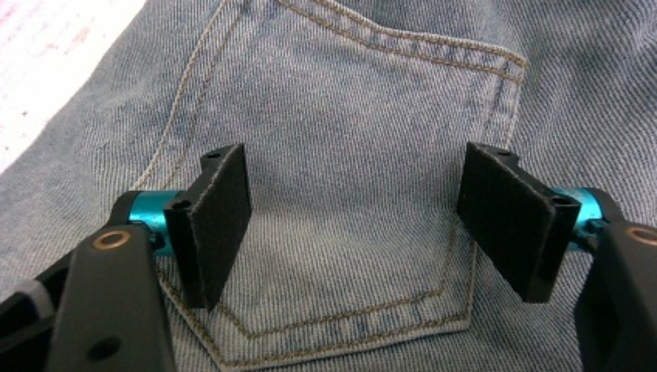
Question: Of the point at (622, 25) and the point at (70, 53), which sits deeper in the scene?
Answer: the point at (70, 53)

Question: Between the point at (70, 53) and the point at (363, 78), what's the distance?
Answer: approx. 13.5 cm

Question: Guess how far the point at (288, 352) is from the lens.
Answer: approx. 9.2 cm

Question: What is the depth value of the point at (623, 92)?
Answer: approx. 9.4 cm

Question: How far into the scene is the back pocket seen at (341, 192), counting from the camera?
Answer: approx. 10.6 cm

